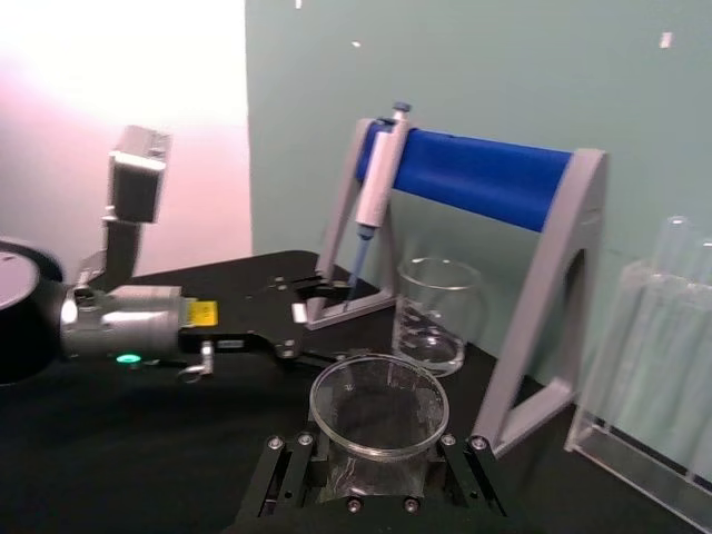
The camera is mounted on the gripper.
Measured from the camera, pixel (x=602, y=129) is 403mm away.
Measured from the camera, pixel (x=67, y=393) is 442mm away.
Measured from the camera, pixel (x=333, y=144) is 750mm away.
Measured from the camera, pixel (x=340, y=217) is 532mm away.
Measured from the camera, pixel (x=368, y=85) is 652mm away.
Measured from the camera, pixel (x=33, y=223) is 835mm away.
